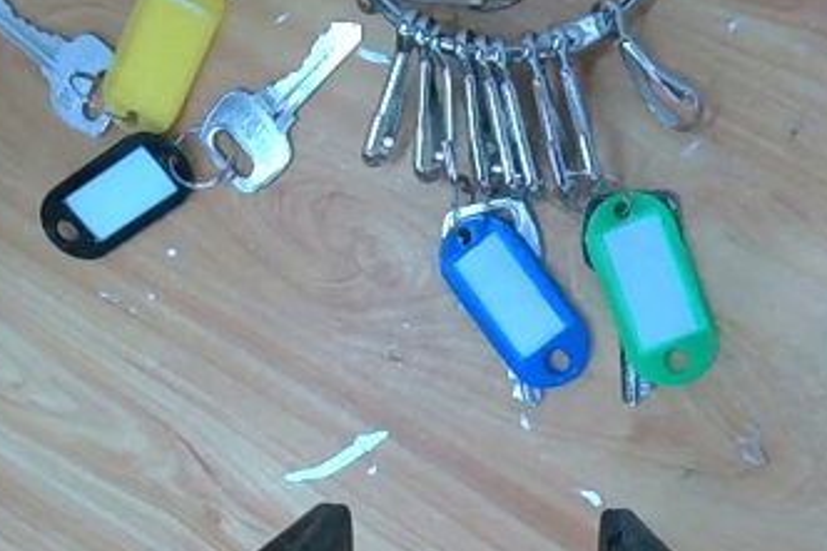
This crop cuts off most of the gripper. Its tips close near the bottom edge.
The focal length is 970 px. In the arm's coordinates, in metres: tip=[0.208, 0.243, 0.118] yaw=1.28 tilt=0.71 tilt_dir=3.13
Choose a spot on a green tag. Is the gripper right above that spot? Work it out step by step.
Green tag: pixel (638, 255)
Going straight down, the gripper lands at: (582, 404)
Error right in the image ~ 0.014 m
Error up in the image ~ 0.038 m
Image right, in the arm's axes = (cos(yaw), sin(yaw)) = (cos(1.28), sin(1.28)) = (0.287, 0.958)
Image up, in the arm's axes = (-sin(yaw), cos(yaw)) = (-0.958, 0.287)
Move = error right * image right + error up * image up = 0.014 * (0.287, 0.958) + 0.038 * (-0.958, 0.287) = (-0.032, 0.024) m
Goal = tip + move = (0.208, 0.243) + (-0.032, 0.024) = (0.176, 0.267) m
Distance to move = sqrt((-0.032)**2 + 0.024**2) = 0.040 m
Lined up (within 0.02 m)? 0.040 >= 0.02, so no
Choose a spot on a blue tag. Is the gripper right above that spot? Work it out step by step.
Blue tag: pixel (496, 275)
Going straight down, the gripper lands at: (582, 404)
Error right in the image ~ -0.021 m
Error up in the image ~ 0.032 m
Image right, in the arm's axes = (cos(yaw), sin(yaw)) = (cos(1.28), sin(1.28)) = (0.287, 0.958)
Image up, in the arm's axes = (-sin(yaw), cos(yaw)) = (-0.958, 0.287)
Move = error right * image right + error up * image up = -0.021 * (0.287, 0.958) + 0.032 * (-0.958, 0.287) = (-0.037, -0.011) m
Goal = tip + move = (0.208, 0.243) + (-0.037, -0.011) = (0.171, 0.232) m
Distance to move = sqrt((-0.037)**2 + (-0.011)**2) = 0.039 m
Lined up (within 0.02 m)? 0.039 >= 0.02, so no
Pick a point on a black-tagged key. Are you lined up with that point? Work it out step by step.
Black-tagged key: pixel (140, 175)
Going straight down, the gripper lands at: (582, 404)
Error right in the image ~ -0.121 m
Error up in the image ~ 0.058 m
Image right, in the arm's axes = (cos(yaw), sin(yaw)) = (cos(1.28), sin(1.28)) = (0.287, 0.958)
Image up, in the arm's axes = (-sin(yaw), cos(yaw)) = (-0.958, 0.287)
Move = error right * image right + error up * image up = -0.121 * (0.287, 0.958) + 0.058 * (-0.958, 0.287) = (-0.090, -0.099) m
Goal = tip + move = (0.208, 0.243) + (-0.090, -0.099) = (0.118, 0.144) m
Distance to move = sqrt((-0.090)**2 + (-0.099)**2) = 0.134 m
Lined up (within 0.02 m)? 0.134 >= 0.02, so no
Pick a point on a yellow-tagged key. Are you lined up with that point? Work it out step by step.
Yellow-tagged key: pixel (175, 18)
Going straight down, the gripper lands at: (582, 404)
Error right in the image ~ -0.109 m
Error up in the image ~ 0.098 m
Image right, in the arm's axes = (cos(yaw), sin(yaw)) = (cos(1.28), sin(1.28)) = (0.287, 0.958)
Image up, in the arm's axes = (-sin(yaw), cos(yaw)) = (-0.958, 0.287)
Move = error right * image right + error up * image up = -0.109 * (0.287, 0.958) + 0.098 * (-0.958, 0.287) = (-0.125, -0.076) m
Goal = tip + move = (0.208, 0.243) + (-0.125, -0.076) = (0.083, 0.167) m
Distance to move = sqrt((-0.125)**2 + (-0.076)**2) = 0.146 m
Lined up (within 0.02 m)? 0.146 >= 0.02, so no
